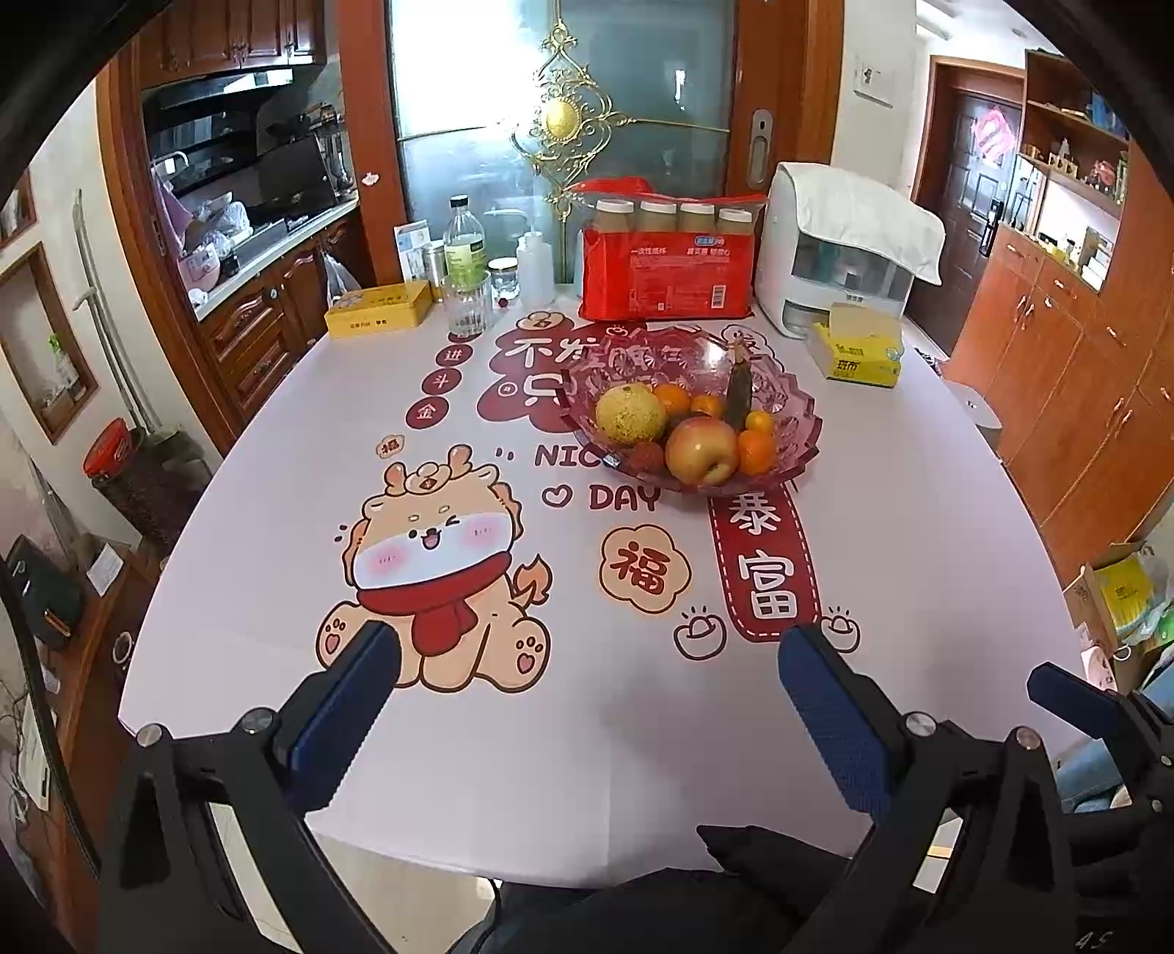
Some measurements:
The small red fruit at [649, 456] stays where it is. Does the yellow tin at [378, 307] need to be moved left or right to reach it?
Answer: right
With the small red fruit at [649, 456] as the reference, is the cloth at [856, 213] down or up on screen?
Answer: up
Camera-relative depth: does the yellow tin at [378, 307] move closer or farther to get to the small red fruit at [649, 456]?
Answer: closer
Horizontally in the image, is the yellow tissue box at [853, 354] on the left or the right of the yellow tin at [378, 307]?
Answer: right
